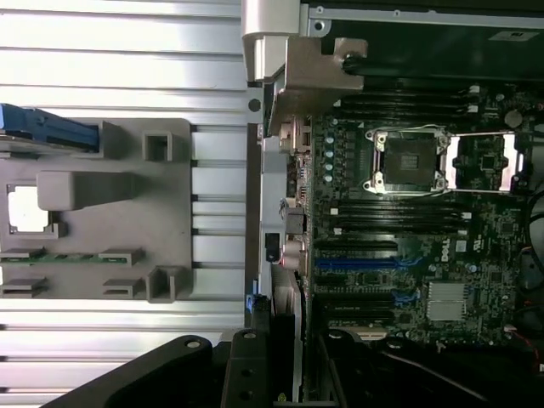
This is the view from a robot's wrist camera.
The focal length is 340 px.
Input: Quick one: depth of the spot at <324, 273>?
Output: ~381 millimetres
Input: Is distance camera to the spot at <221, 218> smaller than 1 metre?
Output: yes
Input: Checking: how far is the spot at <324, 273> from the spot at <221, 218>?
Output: ~134 millimetres
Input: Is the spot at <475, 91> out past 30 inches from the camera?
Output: no
